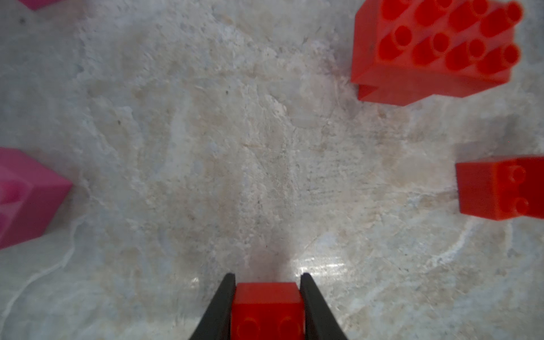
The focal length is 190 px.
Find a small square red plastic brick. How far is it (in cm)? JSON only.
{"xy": [267, 305], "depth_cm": 7.3}
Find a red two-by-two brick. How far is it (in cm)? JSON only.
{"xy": [490, 194], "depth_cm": 10.8}
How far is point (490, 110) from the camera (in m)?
0.126
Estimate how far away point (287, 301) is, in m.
0.075
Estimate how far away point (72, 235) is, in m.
0.100
